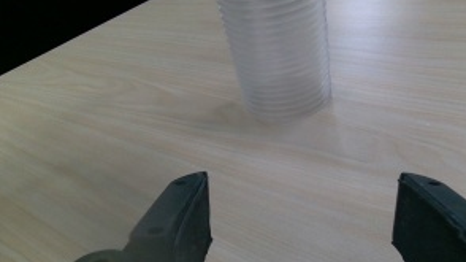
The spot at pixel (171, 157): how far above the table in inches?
Its height is 0 in.
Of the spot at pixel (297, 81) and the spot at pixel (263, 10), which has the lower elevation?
It's the spot at pixel (297, 81).
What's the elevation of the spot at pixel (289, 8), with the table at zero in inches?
It's 3 in up.
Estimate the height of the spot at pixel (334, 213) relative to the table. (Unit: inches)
Its height is 0 in.
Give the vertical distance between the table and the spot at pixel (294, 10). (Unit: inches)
Its height is 3 in.
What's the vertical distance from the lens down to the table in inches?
The camera is at 6 in.
